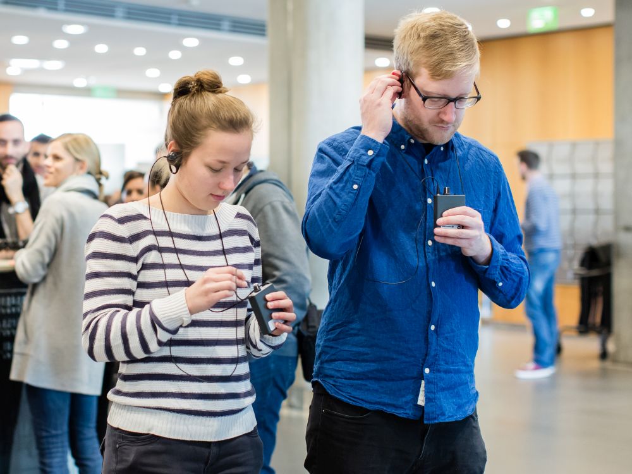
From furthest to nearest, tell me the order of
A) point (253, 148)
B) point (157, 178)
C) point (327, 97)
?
point (253, 148), point (327, 97), point (157, 178)

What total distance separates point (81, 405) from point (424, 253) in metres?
2.09

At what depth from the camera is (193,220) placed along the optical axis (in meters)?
1.73

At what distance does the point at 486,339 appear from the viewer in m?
9.29

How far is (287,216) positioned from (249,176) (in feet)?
0.79

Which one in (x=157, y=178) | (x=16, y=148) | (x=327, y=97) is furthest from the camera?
(x=327, y=97)

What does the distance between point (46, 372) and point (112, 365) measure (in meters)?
0.57

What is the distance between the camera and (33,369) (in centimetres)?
320

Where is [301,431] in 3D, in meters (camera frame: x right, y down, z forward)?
(-0.10, 1.25, 5.07)

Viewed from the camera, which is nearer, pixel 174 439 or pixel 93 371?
pixel 174 439

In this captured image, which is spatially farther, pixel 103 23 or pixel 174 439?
pixel 103 23

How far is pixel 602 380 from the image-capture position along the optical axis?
6805mm

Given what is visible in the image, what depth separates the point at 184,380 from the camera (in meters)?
1.66

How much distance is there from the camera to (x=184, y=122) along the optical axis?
68.1 inches

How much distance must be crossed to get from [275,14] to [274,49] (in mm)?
294

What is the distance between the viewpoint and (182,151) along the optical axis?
1.72 m

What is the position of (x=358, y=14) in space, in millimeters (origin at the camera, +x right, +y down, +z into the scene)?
(293, -1523, 5418)

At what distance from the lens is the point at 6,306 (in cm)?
367

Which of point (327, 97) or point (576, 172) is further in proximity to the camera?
point (576, 172)

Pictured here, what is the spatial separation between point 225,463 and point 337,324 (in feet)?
1.28

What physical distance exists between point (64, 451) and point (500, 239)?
216 centimetres

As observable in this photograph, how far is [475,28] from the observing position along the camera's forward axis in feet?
33.4

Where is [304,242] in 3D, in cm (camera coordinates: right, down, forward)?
(-4, 2, 290)
